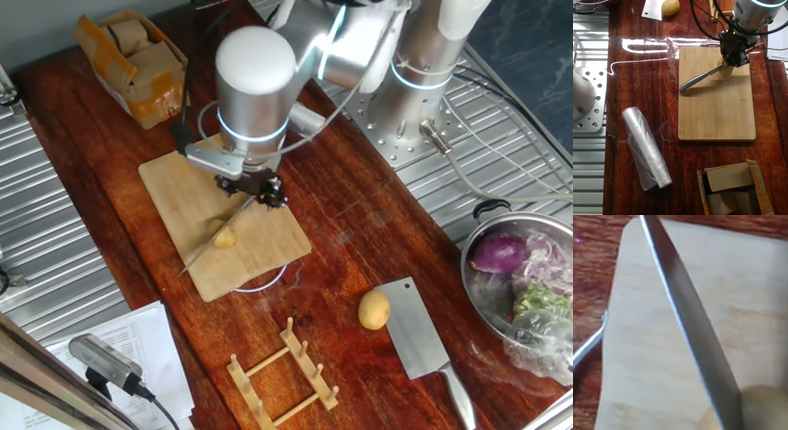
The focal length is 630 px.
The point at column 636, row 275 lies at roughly 33.0cm from the camera.
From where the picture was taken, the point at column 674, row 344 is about 32.7cm away.
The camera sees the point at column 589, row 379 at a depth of 35.4cm.
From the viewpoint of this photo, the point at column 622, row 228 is 34.8cm away.
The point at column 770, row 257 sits 31.7cm from the camera.
